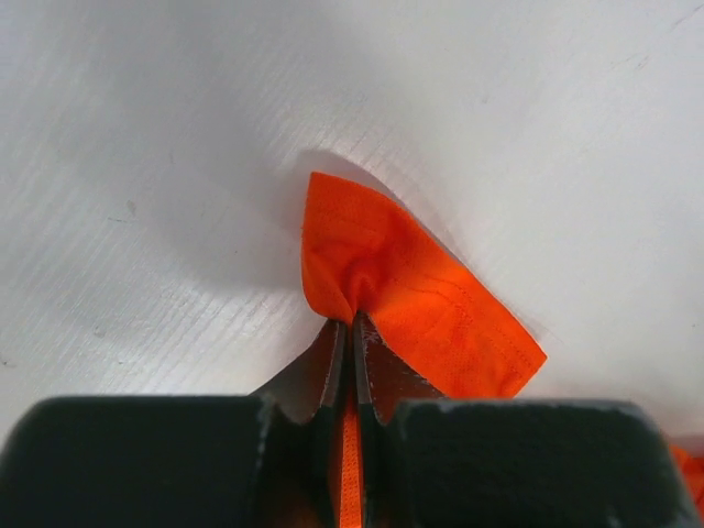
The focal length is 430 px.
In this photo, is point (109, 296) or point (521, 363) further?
point (521, 363)

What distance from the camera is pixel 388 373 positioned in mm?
90

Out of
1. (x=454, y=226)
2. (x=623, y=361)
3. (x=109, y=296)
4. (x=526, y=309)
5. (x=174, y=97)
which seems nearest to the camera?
(x=174, y=97)

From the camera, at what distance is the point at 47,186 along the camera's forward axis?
0.118 meters

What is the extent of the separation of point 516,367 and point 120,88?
0.593ft

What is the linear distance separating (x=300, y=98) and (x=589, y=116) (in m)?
0.101

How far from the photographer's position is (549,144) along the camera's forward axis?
0.151 metres

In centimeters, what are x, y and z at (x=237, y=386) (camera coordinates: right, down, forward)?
(-4.5, 4.4, 16.6)

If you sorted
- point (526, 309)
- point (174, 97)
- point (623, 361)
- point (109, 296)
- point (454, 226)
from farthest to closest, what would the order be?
point (623, 361)
point (526, 309)
point (454, 226)
point (109, 296)
point (174, 97)

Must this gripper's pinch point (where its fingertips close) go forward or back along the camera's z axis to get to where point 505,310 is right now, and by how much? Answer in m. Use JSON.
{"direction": "forward", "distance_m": 0.029}

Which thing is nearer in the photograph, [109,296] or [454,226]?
[109,296]

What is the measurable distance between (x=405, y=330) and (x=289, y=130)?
0.276 ft

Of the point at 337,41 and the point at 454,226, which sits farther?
the point at 454,226

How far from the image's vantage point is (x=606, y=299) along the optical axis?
196mm

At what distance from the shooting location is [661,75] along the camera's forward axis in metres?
0.150

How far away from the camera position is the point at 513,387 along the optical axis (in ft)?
0.644

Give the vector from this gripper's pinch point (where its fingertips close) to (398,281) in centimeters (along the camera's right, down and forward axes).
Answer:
(1.7, -1.4, 0.5)

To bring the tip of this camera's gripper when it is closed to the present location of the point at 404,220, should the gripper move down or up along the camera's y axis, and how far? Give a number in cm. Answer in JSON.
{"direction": "up", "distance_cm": 3.4}

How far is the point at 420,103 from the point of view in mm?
133

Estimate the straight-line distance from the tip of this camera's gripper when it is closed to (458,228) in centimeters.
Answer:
5.2

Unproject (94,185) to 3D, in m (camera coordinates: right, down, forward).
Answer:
(-0.073, -0.024, 0.120)

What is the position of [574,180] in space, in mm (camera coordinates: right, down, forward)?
(83, -34, 161)

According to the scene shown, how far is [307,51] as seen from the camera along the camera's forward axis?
119 millimetres

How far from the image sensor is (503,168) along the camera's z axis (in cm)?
15.1

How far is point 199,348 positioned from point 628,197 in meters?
0.176

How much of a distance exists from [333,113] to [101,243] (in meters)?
0.079

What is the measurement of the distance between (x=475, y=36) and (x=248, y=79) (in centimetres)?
6.9
